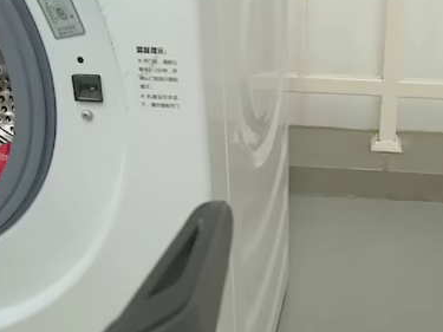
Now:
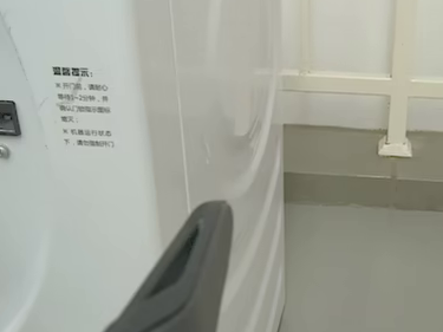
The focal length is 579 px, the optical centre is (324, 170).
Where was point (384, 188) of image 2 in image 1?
[377, 180]
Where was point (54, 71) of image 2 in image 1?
[137, 50]
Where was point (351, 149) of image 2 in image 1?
[345, 146]
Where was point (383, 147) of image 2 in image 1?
[375, 143]
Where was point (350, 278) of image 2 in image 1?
[347, 257]
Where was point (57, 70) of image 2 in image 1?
[139, 49]
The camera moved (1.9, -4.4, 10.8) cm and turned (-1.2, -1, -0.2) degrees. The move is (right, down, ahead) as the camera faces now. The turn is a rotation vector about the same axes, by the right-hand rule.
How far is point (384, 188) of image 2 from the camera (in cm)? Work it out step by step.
Same point in image 1: (377, 180)
Lens distortion: small
Corrected for the turn = (377, 180) rotated by (1.2, 1, 0.2) degrees = (387, 168)
Parallax in y = 168 - 188 = -20 px
Pixels from centre = 168 - 170 = -2 px
Depth = (focal length × move down - pixels from centre × move ahead) / parallax = (579 × (-4.4) - (-2) × 10.8) / (-20) = (-2547.6 - (-21.6)) / (-20) = -2526 / (-20) = 126.3 cm
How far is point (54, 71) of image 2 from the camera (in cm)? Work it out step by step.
Same point in image 1: (137, 50)
Lens distortion: small
Corrected for the turn = (137, 50) rotated by (1.2, 1, 0.2) degrees = (148, 37)
Parallax in x = 148 - 54 = 94 px
Pixels from centre = 148 - 324 = -176 px
Depth = (focal length × move right - pixels from centre × move ahead) / parallax = (579 × 1.9 - (-176) × 10.8) / 94 = (1100.1 - (-1900.8)) / 94 = 3000.9 / 94 = 31.9 cm
